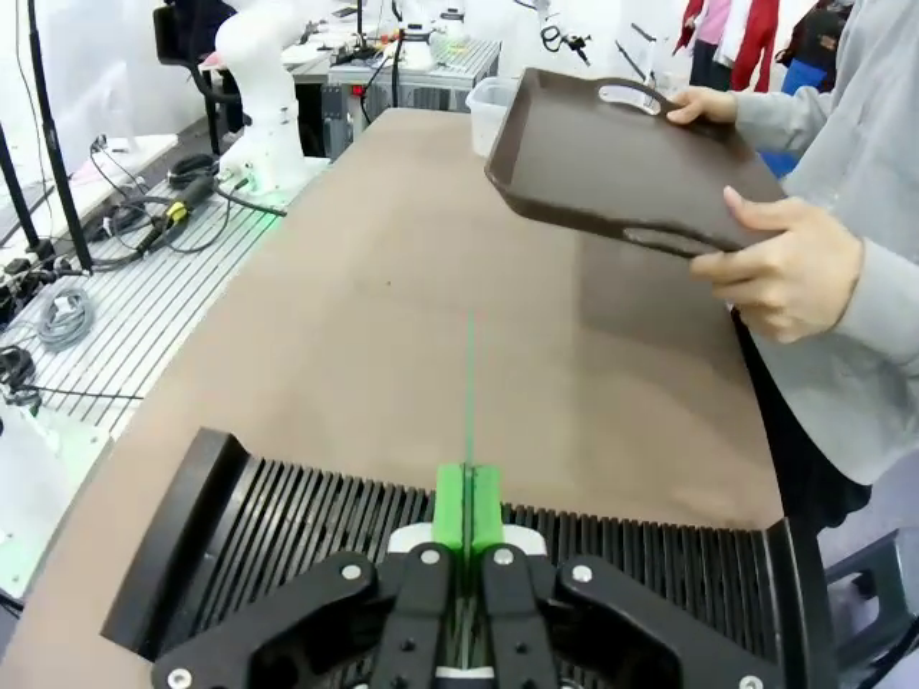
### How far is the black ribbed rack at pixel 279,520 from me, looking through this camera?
33.7 cm

